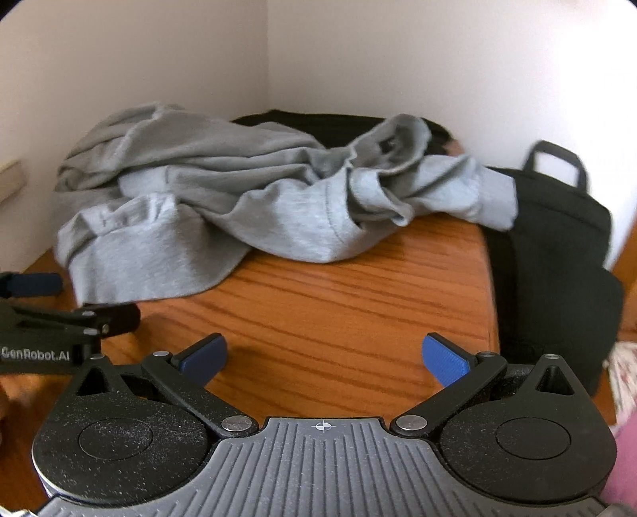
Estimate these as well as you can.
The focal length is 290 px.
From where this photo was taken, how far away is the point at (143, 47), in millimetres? 240 millimetres
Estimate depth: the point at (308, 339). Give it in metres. 0.160 metres
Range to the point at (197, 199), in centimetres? 18.6 centimetres
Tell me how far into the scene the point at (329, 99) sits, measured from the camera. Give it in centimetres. 56.1 centimetres
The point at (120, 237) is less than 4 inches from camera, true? no
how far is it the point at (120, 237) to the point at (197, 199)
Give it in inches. 2.4 inches
